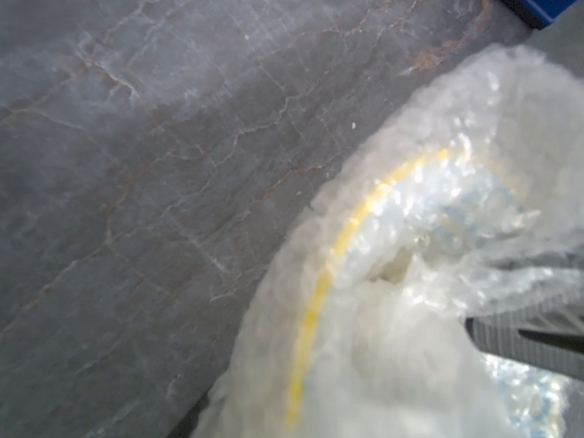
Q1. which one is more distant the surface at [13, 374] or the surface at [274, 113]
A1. Between the surface at [13, 374] and the surface at [274, 113], the greater distance from the camera belongs to the surface at [274, 113].

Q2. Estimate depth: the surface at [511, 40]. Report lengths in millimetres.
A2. The camera sees the surface at [511, 40] at a depth of 186 mm.

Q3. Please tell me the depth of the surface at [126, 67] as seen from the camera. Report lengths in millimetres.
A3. Measured from the camera, the surface at [126, 67] is 103 mm away.

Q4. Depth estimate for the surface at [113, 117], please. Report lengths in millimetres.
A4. In camera coordinates, the surface at [113, 117] has a depth of 101 mm.

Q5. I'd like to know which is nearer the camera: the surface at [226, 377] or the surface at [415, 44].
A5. Measured from the camera, the closer of the surface at [226, 377] and the surface at [415, 44] is the surface at [226, 377].

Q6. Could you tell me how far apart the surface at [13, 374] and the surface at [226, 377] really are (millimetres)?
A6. Measured point to point, the surface at [13, 374] and the surface at [226, 377] are 60 mm apart.

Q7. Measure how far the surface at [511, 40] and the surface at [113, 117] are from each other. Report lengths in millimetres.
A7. Measured in 3D, the distance from the surface at [511, 40] to the surface at [113, 117] is 243 mm.

